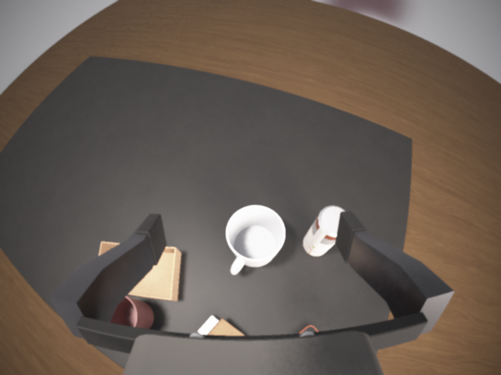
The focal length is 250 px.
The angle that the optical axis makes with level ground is 61 deg.
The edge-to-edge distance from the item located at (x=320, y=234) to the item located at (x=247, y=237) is 47mm.
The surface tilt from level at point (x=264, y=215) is 86 deg.
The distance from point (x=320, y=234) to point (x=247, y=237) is 163mm.
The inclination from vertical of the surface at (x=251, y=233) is 90 deg.
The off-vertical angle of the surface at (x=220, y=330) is 74 deg.
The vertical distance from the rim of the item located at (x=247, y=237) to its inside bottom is 81mm.
